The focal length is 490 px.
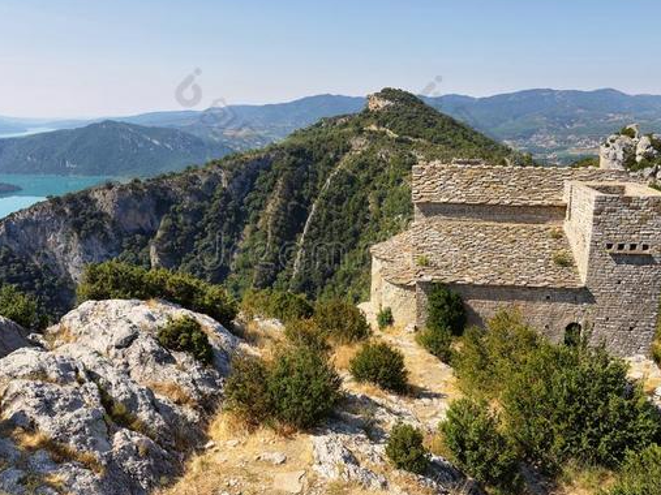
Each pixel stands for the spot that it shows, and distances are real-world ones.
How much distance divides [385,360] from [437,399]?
177 centimetres

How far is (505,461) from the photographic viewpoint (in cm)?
827

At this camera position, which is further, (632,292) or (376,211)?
(376,211)

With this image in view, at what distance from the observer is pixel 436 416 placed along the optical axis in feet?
37.2

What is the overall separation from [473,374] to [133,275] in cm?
992

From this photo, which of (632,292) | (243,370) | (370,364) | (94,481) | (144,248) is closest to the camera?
(94,481)

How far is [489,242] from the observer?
17.0 meters

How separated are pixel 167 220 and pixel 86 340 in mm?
70937

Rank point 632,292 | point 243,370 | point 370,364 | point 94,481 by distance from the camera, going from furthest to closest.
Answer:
point 632,292 > point 370,364 > point 243,370 > point 94,481

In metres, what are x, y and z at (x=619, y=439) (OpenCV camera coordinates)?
(5.57, 3.70, 9.15)

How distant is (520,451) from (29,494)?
8305 mm

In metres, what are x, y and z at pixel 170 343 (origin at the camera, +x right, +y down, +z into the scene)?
(-3.51, 2.10, 10.82)

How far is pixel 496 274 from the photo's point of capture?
16277 mm

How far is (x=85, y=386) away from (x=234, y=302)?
7.36 meters

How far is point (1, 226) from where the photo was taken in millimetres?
67941

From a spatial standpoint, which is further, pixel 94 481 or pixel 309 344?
pixel 309 344

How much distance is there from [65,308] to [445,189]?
190 ft

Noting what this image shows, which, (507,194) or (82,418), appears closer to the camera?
(82,418)

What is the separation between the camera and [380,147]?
7637cm

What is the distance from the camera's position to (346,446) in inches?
327

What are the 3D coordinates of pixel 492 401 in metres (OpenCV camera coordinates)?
(3.99, 3.81, 11.85)

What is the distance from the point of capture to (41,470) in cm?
653

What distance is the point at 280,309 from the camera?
17923 millimetres
